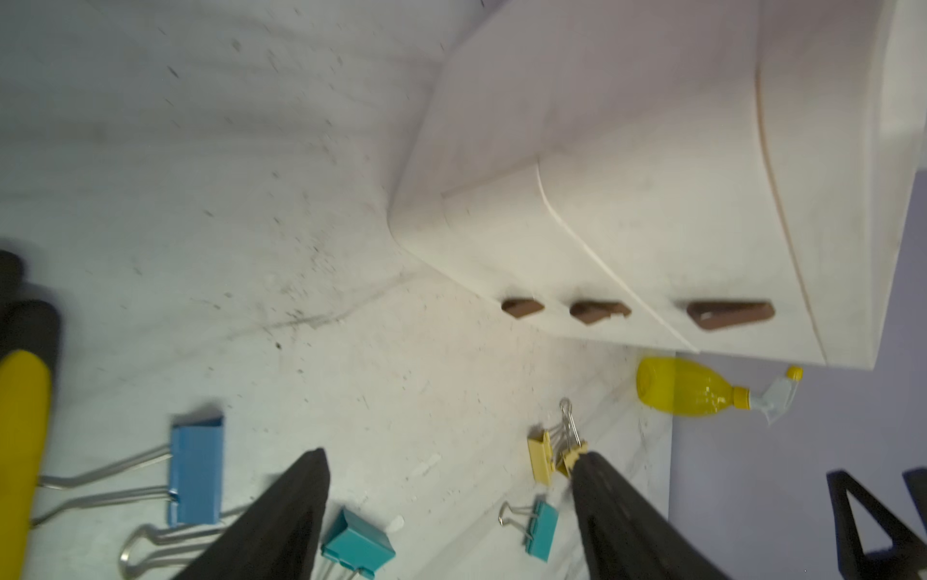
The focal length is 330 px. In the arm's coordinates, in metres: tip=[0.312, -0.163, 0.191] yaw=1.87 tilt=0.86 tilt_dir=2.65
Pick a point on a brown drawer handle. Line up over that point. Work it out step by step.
Brown drawer handle: at (587, 311)
Spot straight below the gripper: (299, 382)
Error right in the image ≈ 0.174 m
Error up in the image ≈ 0.047 m
Image right, in the arm's axes = (cos(yaw), sin(yaw)) = (cos(1.87), sin(1.87)) = (-0.295, 0.956)
Image up, in the arm's axes = (-sin(yaw), cos(yaw)) = (-0.956, -0.295)
Move = error right × image right + error up × image up = 0.174 × (-0.295, 0.956) + 0.047 × (-0.956, -0.295) = (-0.096, 0.152) m
Target = tip + move = (0.312, -0.163) + (-0.096, 0.152) = (0.216, -0.011) m
Distance to move = √((-0.096)² + 0.152²) = 0.180 m
Lined up already (within 0.02 m)? 0.180 ≥ 0.02, so no
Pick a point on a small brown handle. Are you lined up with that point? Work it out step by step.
Small brown handle: at (716, 315)
Spot straight below the gripper: (299, 382)
Error right in the image ≈ 0.176 m
Error up in the image ≈ 0.043 m
Image right, in the arm's axes = (cos(yaw), sin(yaw)) = (cos(1.87), sin(1.87)) = (-0.295, 0.956)
Image up, in the arm's axes = (-sin(yaw), cos(yaw)) = (-0.956, -0.295)
Move = error right × image right + error up × image up = 0.176 × (-0.295, 0.956) + 0.043 × (-0.956, -0.295) = (-0.093, 0.156) m
Target = tip + move = (0.312, -0.163) + (-0.093, 0.156) = (0.219, -0.007) m
Distance to move = √((-0.093)² + 0.156²) = 0.182 m
Lined up (within 0.02 m)? 0.182 ≥ 0.02, so no
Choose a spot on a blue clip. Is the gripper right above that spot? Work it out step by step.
Blue clip: at (542, 526)
Spot straight below the gripper: (299, 382)
Error right in the image ≈ 0.263 m
Error up in the image ≈ -0.181 m
Image right, in the arm's axes = (cos(yaw), sin(yaw)) = (cos(1.87), sin(1.87)) = (-0.295, 0.956)
Image up, in the arm's axes = (-sin(yaw), cos(yaw)) = (-0.956, -0.295)
Move = error right × image right + error up × image up = 0.263 × (-0.295, 0.956) + (-0.181) × (-0.956, -0.295) = (0.095, 0.305) m
Target = tip + move = (0.312, -0.163) + (0.095, 0.305) = (0.407, 0.142) m
Distance to move = √(0.095² + 0.305²) = 0.319 m
Lined up (within 0.02 m)? 0.319 ≥ 0.02, so no
